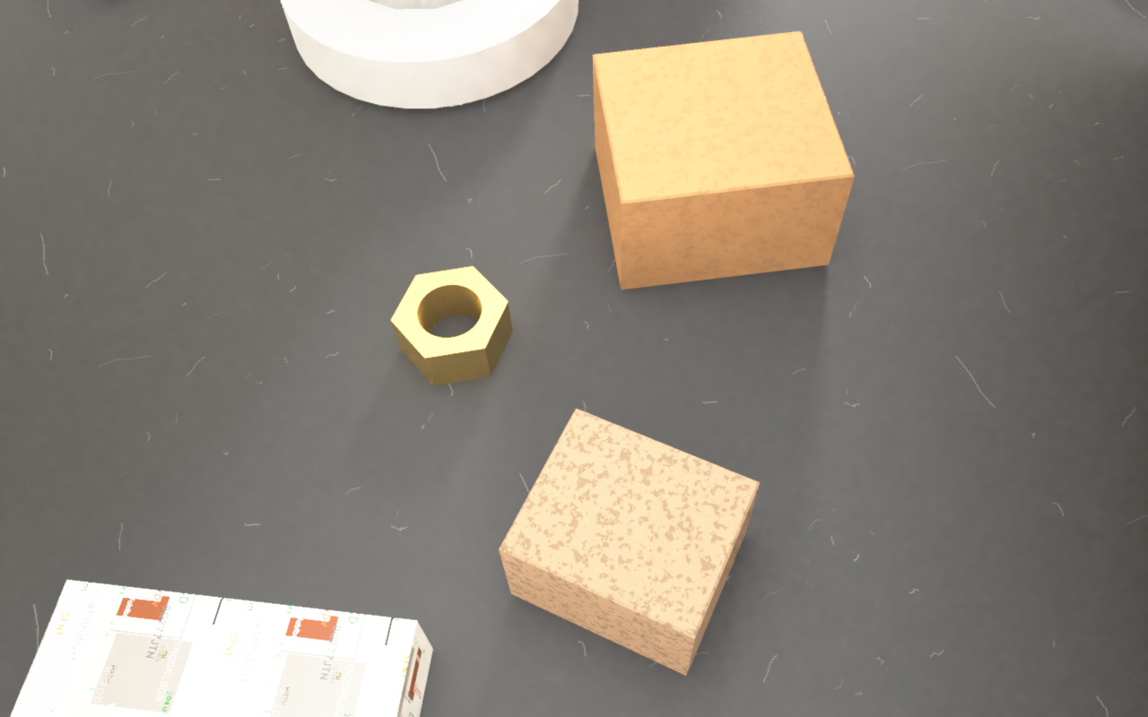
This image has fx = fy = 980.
Between the box at (629, 539) and the nut, the more distant from the lens is the nut.
The nut is roughly 4.3 cm across.
The box at (629, 539) measures 6.4 cm across.
